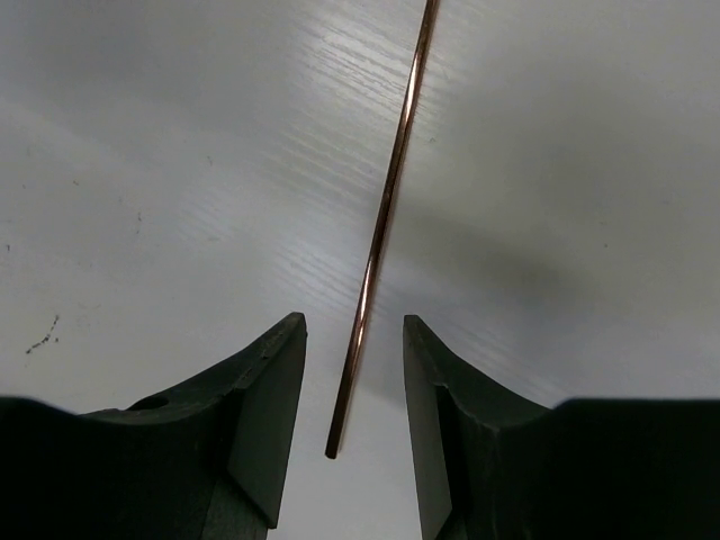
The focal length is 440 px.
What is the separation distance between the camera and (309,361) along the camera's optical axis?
0.703 feet

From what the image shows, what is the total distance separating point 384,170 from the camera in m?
0.178

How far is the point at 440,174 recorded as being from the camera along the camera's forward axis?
174mm

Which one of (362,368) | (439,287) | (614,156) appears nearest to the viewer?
(614,156)

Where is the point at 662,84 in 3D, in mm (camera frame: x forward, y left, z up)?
(149, -100, 62)

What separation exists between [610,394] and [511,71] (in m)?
0.139

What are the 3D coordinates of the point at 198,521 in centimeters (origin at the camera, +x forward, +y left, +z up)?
(6.7, 2.6, -3.9)

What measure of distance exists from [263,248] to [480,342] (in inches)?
4.14

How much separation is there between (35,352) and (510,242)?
0.873 feet

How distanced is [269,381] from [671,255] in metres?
0.156

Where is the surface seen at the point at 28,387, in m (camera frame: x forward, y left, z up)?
(0.262, 0.205, -0.072)

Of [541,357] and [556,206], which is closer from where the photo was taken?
[556,206]

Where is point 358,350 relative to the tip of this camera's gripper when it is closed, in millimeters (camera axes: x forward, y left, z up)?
(58, 0, -20)

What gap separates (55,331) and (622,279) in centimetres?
28.4

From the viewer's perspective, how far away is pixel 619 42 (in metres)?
0.148

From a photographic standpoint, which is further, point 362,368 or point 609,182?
point 362,368

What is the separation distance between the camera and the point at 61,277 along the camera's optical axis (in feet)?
0.752

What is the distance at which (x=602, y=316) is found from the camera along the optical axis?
17.9cm

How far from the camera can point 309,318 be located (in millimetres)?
207

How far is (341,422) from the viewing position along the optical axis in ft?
0.729

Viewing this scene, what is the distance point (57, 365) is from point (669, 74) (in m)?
0.323

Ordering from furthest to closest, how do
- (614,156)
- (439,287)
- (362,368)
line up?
1. (362,368)
2. (439,287)
3. (614,156)

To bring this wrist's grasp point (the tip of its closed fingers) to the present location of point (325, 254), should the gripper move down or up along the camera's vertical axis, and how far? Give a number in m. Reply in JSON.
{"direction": "up", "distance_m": 0.024}

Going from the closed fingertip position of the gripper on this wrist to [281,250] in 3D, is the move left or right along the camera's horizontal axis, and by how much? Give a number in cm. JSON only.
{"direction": "left", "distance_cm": 3.4}

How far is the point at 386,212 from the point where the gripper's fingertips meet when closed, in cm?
5.5

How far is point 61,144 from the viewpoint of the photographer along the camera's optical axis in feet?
0.668

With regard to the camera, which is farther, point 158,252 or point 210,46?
point 158,252
